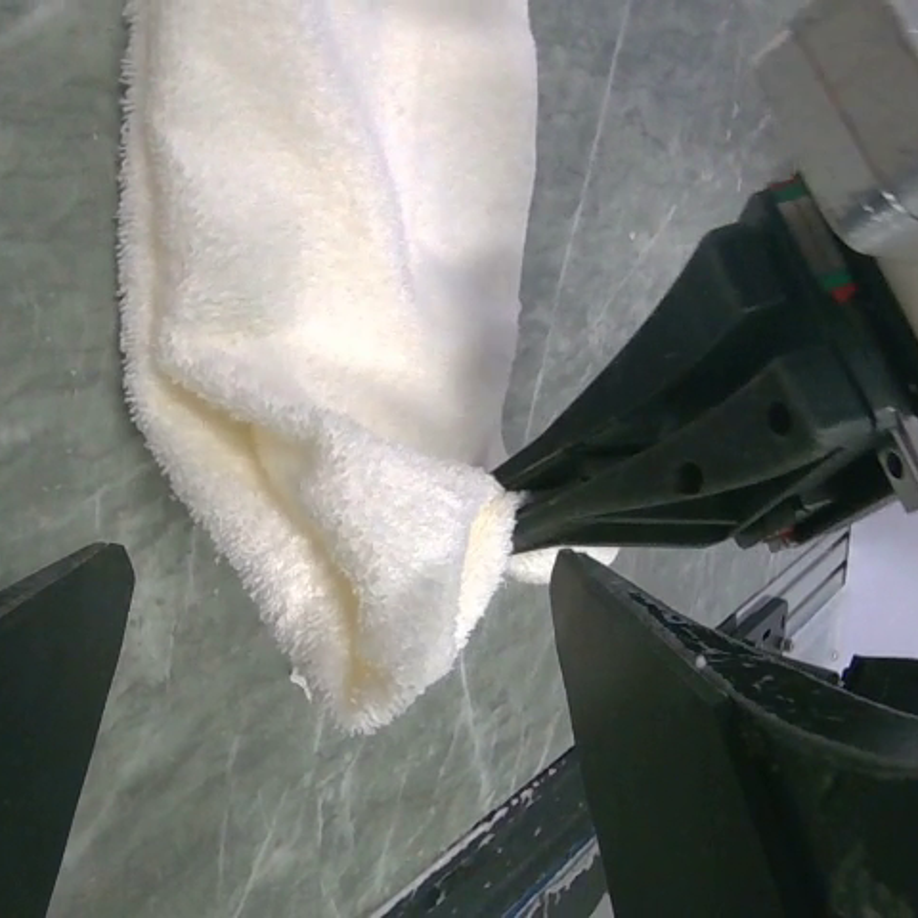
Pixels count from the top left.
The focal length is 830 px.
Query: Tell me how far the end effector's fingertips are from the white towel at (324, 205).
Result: ~110 millimetres
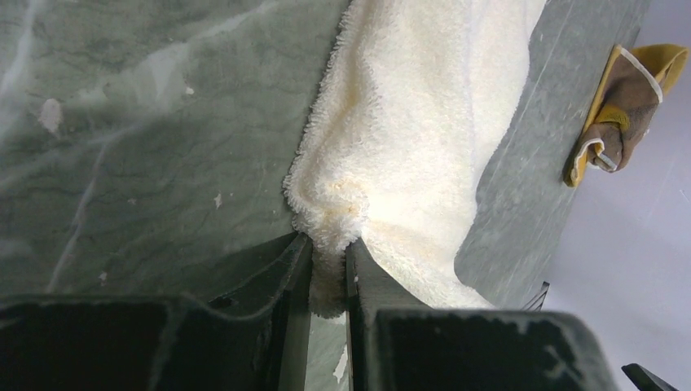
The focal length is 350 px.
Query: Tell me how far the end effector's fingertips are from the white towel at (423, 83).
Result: ~74 millimetres
